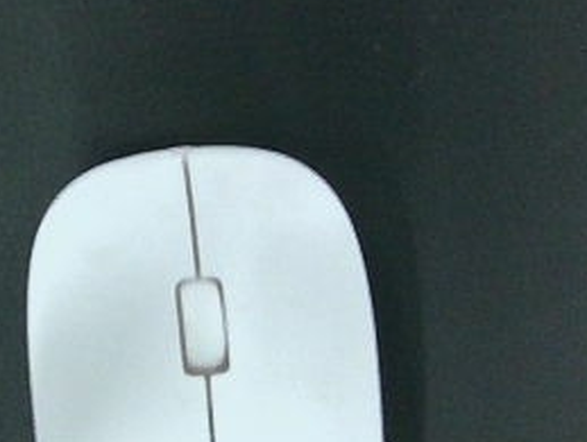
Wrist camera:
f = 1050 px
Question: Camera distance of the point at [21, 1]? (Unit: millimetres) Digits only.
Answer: 170

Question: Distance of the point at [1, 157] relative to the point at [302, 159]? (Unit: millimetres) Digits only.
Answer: 52

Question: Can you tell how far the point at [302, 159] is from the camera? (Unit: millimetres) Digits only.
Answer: 185

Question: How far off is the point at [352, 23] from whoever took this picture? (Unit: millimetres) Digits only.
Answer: 181

